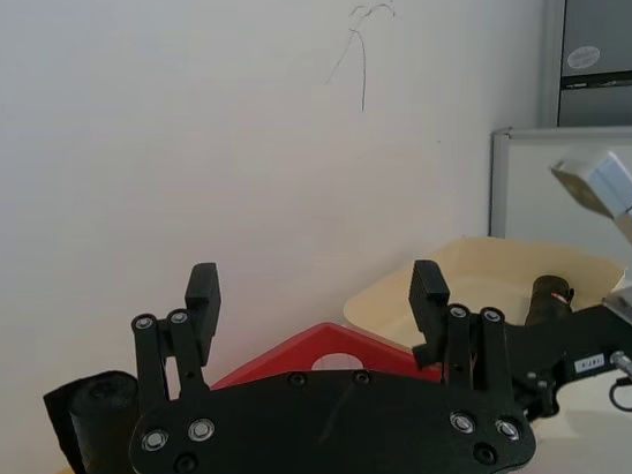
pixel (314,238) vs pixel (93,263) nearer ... pixel (93,263)
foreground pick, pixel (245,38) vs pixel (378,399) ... pixel (378,399)
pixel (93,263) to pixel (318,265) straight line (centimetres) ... 30.9
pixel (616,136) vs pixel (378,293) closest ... pixel (378,293)
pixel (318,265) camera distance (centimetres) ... 62.3
